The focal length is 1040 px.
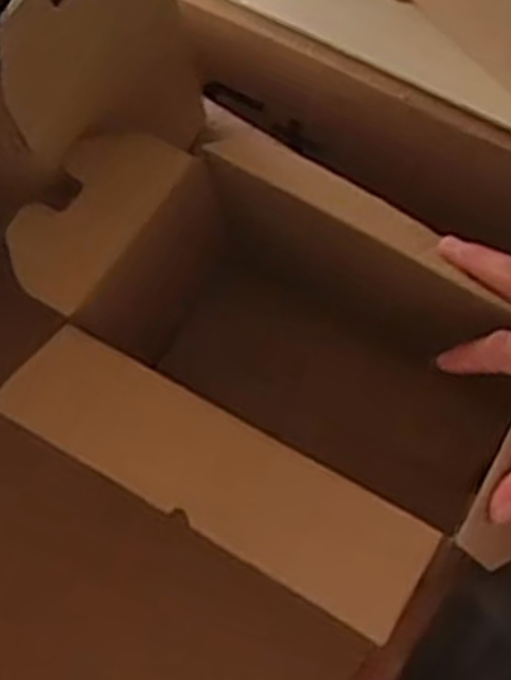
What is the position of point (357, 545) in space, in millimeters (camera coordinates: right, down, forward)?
(41, 80, 414)

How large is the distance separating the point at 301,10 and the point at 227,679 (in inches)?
17.15

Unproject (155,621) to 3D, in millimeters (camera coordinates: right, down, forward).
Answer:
(-53, 151, 587)

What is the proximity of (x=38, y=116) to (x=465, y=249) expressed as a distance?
0.274 m

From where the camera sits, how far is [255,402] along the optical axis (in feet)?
1.850

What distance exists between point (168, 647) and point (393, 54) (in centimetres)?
39.9

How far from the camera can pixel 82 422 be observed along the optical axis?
17.10 inches

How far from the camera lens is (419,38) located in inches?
27.28

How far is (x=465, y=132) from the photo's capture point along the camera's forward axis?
672 millimetres

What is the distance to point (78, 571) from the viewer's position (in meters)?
0.583

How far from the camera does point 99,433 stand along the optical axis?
1.416ft

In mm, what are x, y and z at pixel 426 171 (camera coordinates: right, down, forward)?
(120, -118, 714)

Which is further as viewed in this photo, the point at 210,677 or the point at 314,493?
the point at 210,677

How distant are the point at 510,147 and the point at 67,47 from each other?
0.945 ft

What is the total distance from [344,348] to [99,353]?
16.2 centimetres

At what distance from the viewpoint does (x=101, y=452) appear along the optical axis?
42.7 centimetres

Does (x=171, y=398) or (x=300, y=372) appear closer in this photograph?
(x=171, y=398)

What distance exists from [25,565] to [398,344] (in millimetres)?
233

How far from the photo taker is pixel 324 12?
712 millimetres

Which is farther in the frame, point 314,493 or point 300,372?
point 300,372

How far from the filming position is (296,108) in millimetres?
757
